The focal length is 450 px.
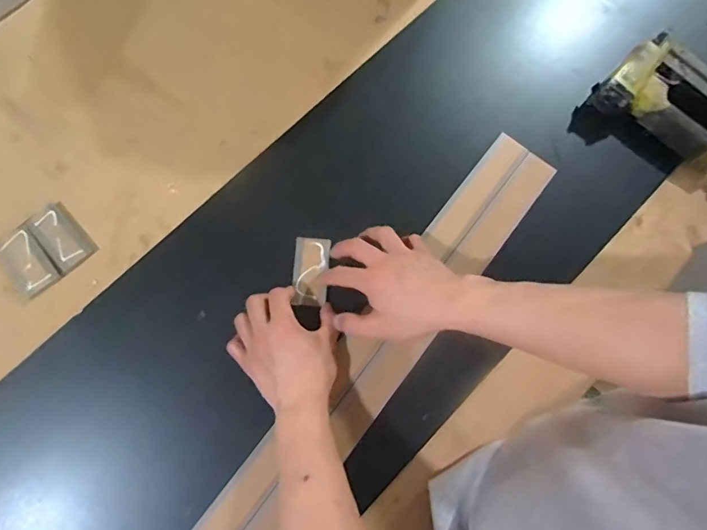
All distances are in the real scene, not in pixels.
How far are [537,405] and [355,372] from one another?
202 mm

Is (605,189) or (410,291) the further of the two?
(605,189)

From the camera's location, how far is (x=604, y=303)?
37.9 cm

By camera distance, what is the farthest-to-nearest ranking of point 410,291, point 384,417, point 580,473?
point 384,417
point 410,291
point 580,473

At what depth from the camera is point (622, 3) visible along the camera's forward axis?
0.65 m

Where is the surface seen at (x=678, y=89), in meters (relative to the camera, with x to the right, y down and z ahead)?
(0.409, -0.222, 0.614)

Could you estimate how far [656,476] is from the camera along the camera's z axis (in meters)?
0.29

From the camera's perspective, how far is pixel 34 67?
1.743 feet

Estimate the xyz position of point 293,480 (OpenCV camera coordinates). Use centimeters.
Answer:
(-5.2, 18.4, 38.0)

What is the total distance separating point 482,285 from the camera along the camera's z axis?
0.42m

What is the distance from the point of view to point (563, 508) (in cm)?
32.6

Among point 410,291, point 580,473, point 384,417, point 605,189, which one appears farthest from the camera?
point 605,189

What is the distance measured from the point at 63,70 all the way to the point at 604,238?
0.71 meters

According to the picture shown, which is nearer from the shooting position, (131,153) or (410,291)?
(410,291)

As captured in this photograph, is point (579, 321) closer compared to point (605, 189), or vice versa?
point (579, 321)

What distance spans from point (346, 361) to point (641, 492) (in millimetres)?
272

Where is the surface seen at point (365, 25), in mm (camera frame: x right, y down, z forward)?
(14, -318, 603)

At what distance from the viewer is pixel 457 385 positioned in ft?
1.72

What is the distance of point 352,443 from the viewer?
1.511 ft

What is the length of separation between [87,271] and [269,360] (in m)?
0.25

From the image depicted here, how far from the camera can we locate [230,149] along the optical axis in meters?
0.55

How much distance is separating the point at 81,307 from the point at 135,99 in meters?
0.27

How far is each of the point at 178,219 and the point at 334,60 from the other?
29.0 centimetres
